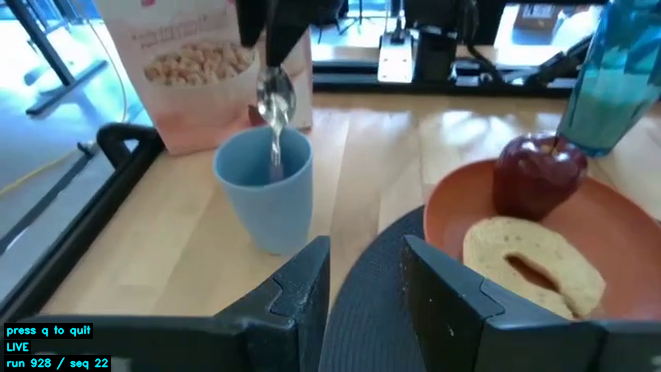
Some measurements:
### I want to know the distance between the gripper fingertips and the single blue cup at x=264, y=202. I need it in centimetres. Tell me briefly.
About 15.3 cm straight-line.

